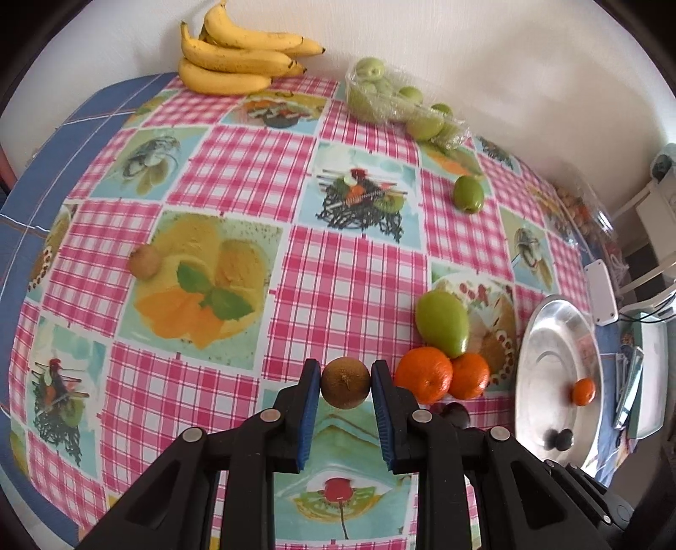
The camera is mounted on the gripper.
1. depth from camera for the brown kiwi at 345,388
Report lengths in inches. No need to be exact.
5 inches.
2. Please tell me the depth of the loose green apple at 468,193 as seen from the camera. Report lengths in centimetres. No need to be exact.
24 centimetres.
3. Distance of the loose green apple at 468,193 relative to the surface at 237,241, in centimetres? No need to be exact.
23 centimetres.
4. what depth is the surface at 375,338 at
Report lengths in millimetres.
190 millimetres.
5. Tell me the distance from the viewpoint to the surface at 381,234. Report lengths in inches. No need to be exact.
9 inches.
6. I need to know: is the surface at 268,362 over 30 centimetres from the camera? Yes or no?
No.
